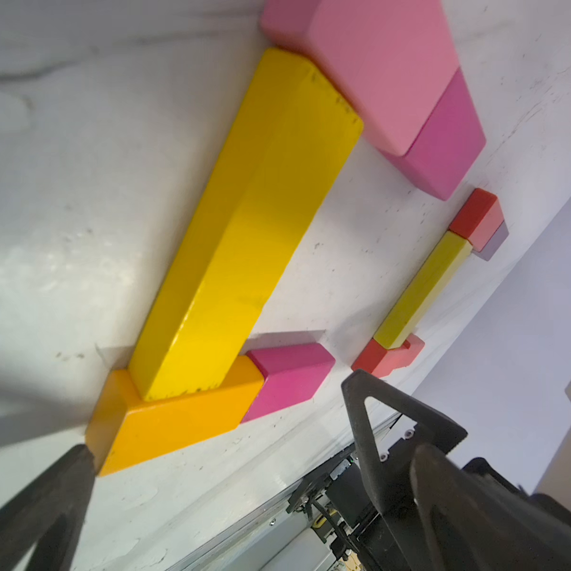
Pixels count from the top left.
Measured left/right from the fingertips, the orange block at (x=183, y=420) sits 1.0 inches left.
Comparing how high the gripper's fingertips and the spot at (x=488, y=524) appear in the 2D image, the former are higher.
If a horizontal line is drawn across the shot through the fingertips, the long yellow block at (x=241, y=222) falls above it.
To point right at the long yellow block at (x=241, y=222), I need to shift 0.1 inches left and 2.6 inches up.
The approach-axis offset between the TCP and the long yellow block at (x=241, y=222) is 0.5 inches.
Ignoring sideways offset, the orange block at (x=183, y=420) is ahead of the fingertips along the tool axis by 0.6 inches.
